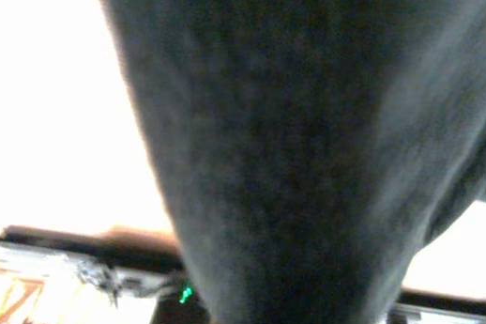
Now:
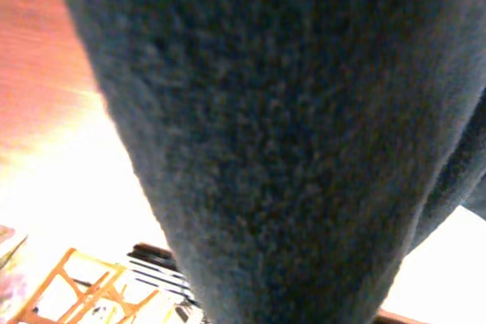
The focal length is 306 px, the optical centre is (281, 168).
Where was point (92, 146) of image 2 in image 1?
out of view
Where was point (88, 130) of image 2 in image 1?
out of view
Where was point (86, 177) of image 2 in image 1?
out of view
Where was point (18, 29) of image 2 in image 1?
out of view
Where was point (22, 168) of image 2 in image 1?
out of view
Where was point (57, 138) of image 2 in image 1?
out of view
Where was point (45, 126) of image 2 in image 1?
out of view
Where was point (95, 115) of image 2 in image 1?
out of view
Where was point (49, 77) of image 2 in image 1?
out of view
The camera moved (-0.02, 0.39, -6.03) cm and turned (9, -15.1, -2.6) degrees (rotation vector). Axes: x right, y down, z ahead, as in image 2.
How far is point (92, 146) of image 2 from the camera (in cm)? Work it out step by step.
Same point in image 1: out of view, so can't triangulate
Depth ≈ 34.0 cm
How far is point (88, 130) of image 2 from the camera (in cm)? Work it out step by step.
Same point in image 1: out of view, so can't triangulate
Depth ≈ 32.6 cm
